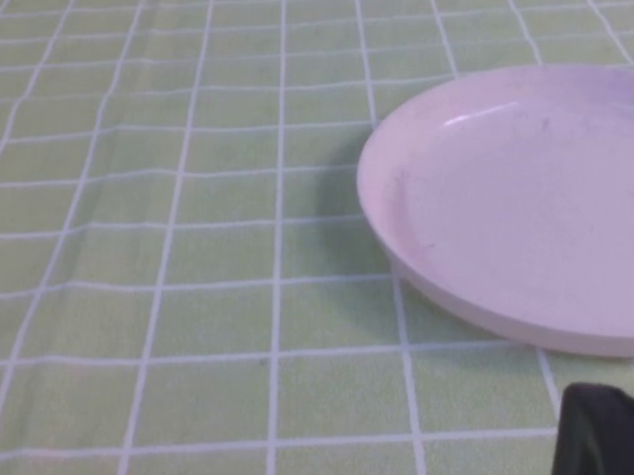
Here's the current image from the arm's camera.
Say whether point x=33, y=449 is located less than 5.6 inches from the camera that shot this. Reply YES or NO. NO.
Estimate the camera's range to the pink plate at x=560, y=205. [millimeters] 350 millimeters.
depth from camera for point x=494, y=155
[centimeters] 38.2 centimeters.
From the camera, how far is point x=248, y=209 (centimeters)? 36.4 centimeters.
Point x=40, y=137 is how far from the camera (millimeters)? 422 millimeters.
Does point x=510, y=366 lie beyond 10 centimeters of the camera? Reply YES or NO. YES.
